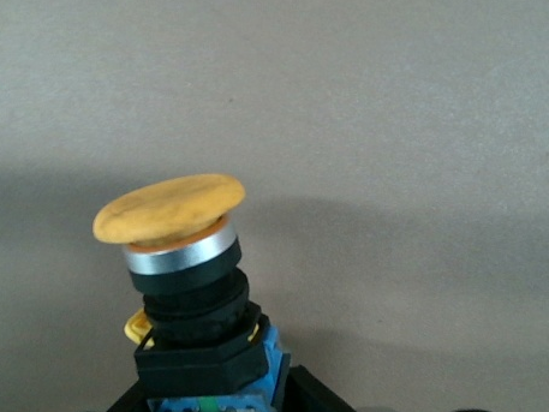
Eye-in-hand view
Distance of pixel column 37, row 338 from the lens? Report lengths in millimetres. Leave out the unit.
199

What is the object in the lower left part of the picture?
It is a mushroom-head push button.

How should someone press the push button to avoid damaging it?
Press straight down on the middle of its cap with gentle, even force.

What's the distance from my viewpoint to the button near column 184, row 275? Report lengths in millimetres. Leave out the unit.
107

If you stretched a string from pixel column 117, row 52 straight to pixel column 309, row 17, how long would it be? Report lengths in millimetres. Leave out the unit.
78

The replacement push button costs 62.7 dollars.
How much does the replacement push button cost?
The replacement push button costs 62.7 dollars.

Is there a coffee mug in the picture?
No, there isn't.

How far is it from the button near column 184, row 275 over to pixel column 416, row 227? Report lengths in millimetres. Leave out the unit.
115

